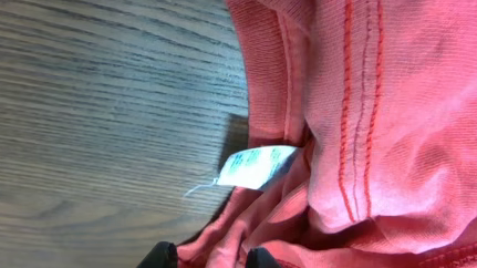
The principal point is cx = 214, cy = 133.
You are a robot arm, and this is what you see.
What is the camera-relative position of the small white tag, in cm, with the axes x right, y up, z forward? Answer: (1.8, -1.4, 15.6)
